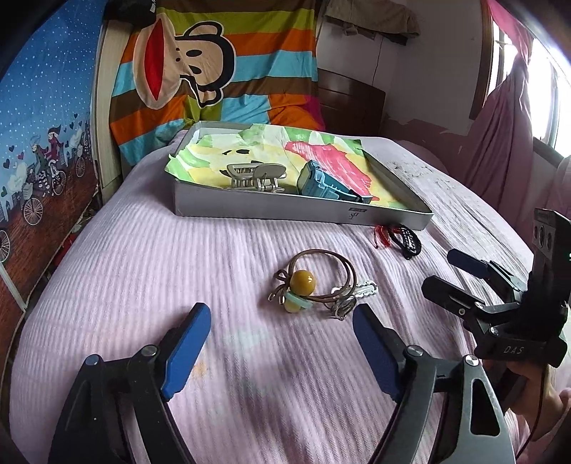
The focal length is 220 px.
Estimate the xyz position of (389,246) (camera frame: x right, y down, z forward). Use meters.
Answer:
(0.120, -0.003, 0.226)

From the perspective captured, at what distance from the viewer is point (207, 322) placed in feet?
0.345

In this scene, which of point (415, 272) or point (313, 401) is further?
point (415, 272)

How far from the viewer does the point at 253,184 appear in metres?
0.201

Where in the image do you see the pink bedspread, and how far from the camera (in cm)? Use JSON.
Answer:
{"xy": [142, 271], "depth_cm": 11.5}

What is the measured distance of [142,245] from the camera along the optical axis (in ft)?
0.424

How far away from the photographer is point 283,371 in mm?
108

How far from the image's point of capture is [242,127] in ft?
1.163

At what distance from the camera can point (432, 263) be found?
217 millimetres

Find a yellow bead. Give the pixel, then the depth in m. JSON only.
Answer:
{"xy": [311, 282], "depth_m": 0.144}

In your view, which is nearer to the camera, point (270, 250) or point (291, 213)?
point (270, 250)

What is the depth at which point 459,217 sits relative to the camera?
0.319 meters

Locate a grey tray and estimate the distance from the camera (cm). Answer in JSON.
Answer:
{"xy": [271, 214], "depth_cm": 20.3}

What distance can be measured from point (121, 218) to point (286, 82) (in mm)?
1411

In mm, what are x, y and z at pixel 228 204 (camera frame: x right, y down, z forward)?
(-46, -38, 182)

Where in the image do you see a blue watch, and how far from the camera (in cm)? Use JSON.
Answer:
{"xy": [321, 184], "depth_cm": 22.3}

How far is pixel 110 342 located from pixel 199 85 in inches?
54.45

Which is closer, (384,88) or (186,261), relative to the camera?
(186,261)

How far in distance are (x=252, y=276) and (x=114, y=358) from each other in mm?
105

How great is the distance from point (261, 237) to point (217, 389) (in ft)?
0.415

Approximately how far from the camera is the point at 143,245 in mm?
130
